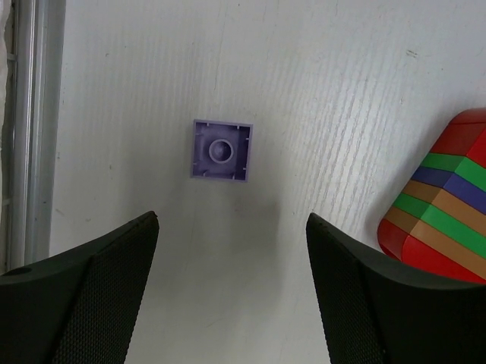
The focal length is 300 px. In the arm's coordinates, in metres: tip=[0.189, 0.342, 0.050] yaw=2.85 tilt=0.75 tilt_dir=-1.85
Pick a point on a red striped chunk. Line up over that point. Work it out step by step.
Red striped chunk: at (444, 197)
Going straight down, the gripper lands at: (234, 204)
Offset right in the picture ≈ 0.110 m
Offset up in the picture ≈ 0.011 m
Picture right, in the arm's axes = (cos(yaw), sin(yaw)) = (cos(2.85), sin(2.85)) = (-0.958, 0.287)
Picture up, in the arm's axes = (-sin(yaw), cos(yaw)) = (-0.287, -0.958)
Move = offset right × picture right + offset up × picture up = 0.110 × (-0.958, 0.287) + 0.011 × (-0.287, -0.958) = (-0.109, 0.021) m
Target = tip + move = (0.189, 0.342) + (-0.109, 0.021) = (0.080, 0.363) m
Distance to move = √((-0.109)² + 0.021²) = 0.111 m
Lined up to begin with (within 0.02 m)? 0.111 ≥ 0.02, so no
